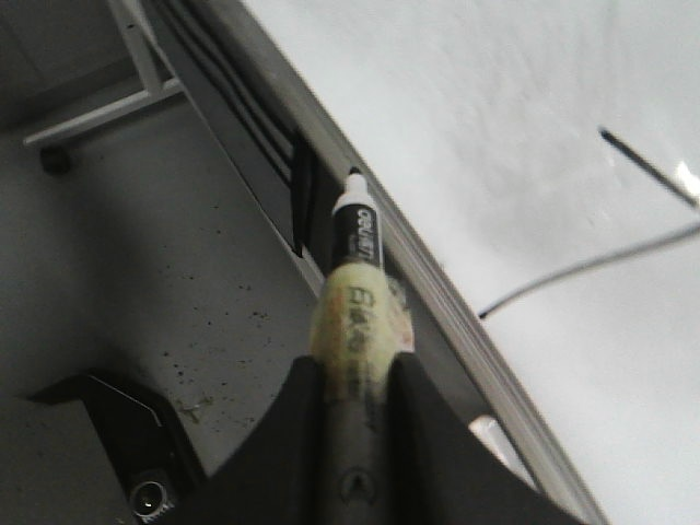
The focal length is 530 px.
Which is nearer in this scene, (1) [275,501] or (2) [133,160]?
(1) [275,501]

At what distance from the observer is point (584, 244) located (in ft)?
0.75

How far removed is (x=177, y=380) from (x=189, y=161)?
50.1 cm

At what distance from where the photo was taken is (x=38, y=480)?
24.79 inches

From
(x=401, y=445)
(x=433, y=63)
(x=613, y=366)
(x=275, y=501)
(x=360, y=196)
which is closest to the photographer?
(x=275, y=501)

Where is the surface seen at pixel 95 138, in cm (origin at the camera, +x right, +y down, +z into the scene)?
(-59.5, -26.0, 124.2)

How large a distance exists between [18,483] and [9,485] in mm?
13

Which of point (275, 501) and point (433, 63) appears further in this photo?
point (433, 63)

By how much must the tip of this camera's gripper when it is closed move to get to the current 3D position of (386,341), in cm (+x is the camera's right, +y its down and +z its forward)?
(0.6, -1.2, 0.0)

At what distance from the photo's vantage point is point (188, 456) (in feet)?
3.08

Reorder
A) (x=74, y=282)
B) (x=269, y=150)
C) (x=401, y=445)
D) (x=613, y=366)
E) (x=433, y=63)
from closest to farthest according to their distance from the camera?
(x=401, y=445) → (x=613, y=366) → (x=433, y=63) → (x=269, y=150) → (x=74, y=282)

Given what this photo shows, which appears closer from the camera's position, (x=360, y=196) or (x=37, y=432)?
(x=360, y=196)

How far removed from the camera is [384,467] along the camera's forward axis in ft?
0.30

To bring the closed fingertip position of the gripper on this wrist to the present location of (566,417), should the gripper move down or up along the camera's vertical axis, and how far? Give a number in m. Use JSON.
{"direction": "down", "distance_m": 0.043}

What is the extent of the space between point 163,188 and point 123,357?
15.10 inches

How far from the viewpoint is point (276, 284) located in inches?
45.11

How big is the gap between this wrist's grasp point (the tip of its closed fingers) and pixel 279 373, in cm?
99.0

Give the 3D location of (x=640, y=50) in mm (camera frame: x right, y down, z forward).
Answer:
(110, -77, 208)

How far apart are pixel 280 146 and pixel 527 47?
0.30 metres

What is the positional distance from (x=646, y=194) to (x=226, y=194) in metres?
1.09

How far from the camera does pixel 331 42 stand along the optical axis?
28.8 centimetres

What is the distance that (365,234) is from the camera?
149 millimetres

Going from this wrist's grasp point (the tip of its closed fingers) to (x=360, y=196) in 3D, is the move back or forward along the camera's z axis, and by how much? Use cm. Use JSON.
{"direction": "forward", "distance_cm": 4.7}

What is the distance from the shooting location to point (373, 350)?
4.46 inches

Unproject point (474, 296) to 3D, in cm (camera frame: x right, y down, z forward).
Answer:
(5.9, 2.2, 26.3)

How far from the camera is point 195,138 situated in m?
1.27

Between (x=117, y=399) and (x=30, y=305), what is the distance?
33.7 cm
